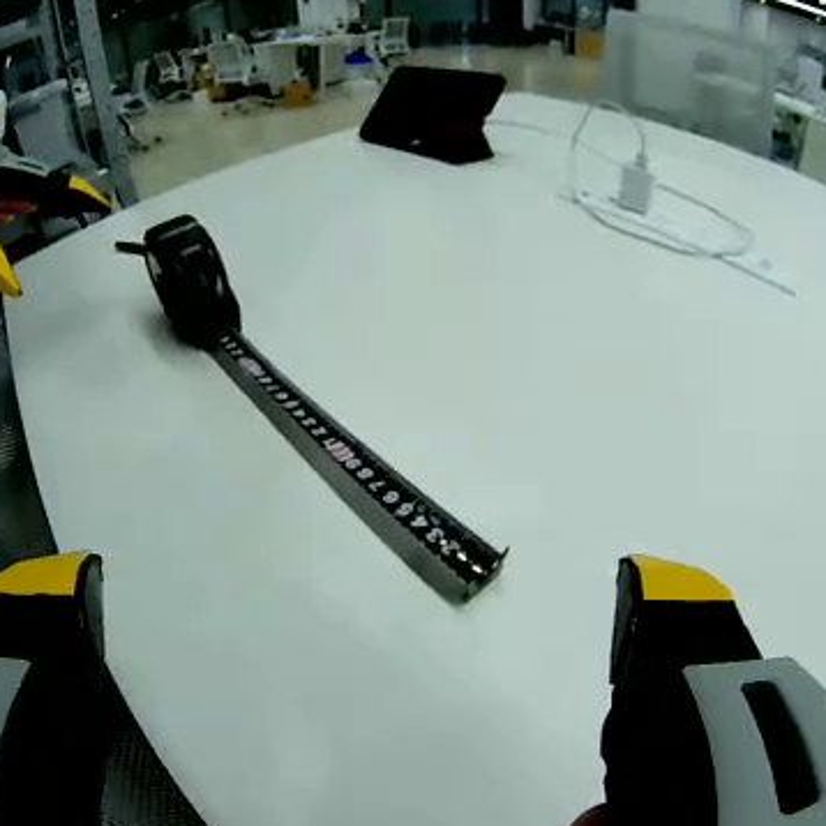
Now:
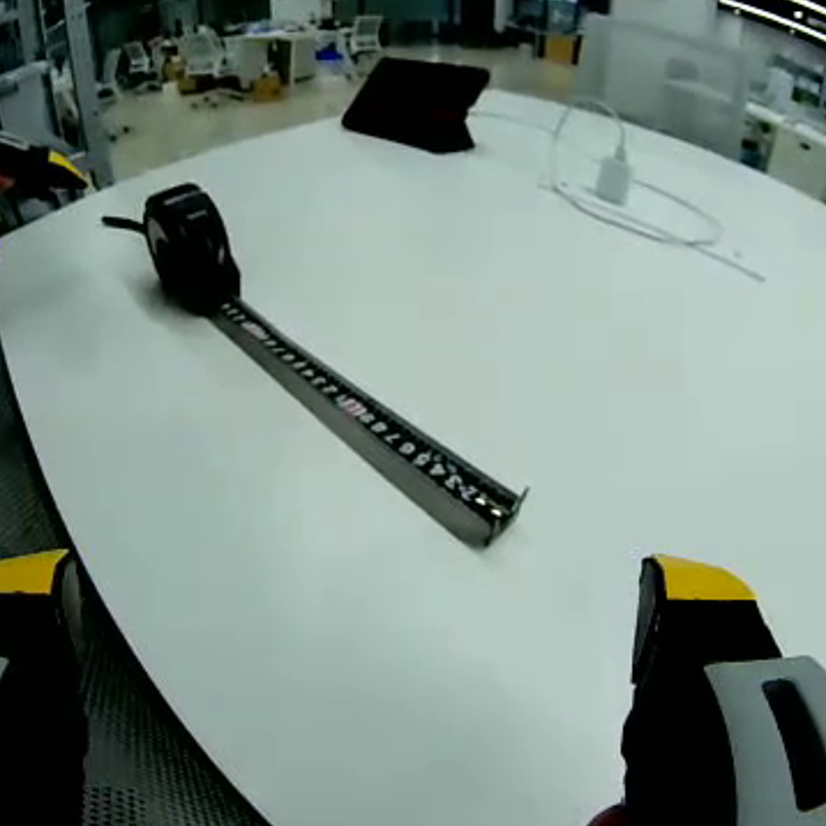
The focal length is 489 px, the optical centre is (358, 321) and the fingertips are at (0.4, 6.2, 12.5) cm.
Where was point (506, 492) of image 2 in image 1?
[488, 549]
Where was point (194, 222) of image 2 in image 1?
[188, 258]
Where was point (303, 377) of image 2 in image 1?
[294, 417]
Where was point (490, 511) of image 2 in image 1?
[470, 567]
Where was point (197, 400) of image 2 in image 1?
[192, 438]
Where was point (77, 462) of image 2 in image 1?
[81, 499]
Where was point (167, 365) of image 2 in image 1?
[168, 398]
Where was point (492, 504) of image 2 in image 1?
[473, 561]
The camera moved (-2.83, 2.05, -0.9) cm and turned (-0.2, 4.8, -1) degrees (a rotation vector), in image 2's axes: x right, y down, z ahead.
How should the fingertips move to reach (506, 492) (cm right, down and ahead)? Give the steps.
Same point in image 1: (488, 549)
Lens distortion: significant, but it mostly cancels in the depth
Corrected for the turn = (488, 549) rotated by (0.2, -4.8, 1) degrees = (441, 545)
Disparity in x = 441 − 506 = -65 px
Pixels from centre = 441 − 358 = 83 px
Depth = (focal length × move right − pixels from centre × move ahead) ÷ disparity = (489 × (-2.83) − 83 × (-0.9)) ÷ (-65) = (-1383.87 − (-74.7)) ÷ (-65) = -1309.17 ÷ (-65) = 20.1 cm
Right of the camera ≈ 6.6 cm
Down from the camera ≈ 7.6 cm
Offset = (right, down, depth) − fingertips = (6.6, 7.6, 20.1) − (0.4, 6.2, 12.5) = (6.2, 1.4, 7.6) cm
Between the fingers? no
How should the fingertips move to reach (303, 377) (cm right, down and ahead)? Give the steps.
Same point in image 1: (294, 417)
Lens distortion: small
Corrected for the turn = (294, 417) rotated by (0.2, -4.8, 1) degrees = (250, 415)
Disparity in x = 250 − 303 = -53 px
Pixels from centre = 250 − 358 = -108 px
Depth = (focal length × move right − pixels from centre × move ahead) ÷ disparity = (489 × (-2.83) − (-108) × (-0.9)) ÷ (-53) = (-1383.87 − 97.2) ÷ (-53) = -1481.07 ÷ (-53) = 27.9 cm
Right of the camera = (x − centre x) × depth ÷ focal length = (303 − 358) × 27.9 ÷ 489 = -3.1 cm
Down from the camera = (y − centre y) × depth ÷ focal length = (377 − 321) × 27.9 ÷ 489 = 3.2 cm
Offset = (right, down, depth) − fingertips = (-3.1, 3.2, 27.9) − (0.4, 6.2, 12.5) = (-3.5, -3.0, 15.4) cm
Between the fingers? no
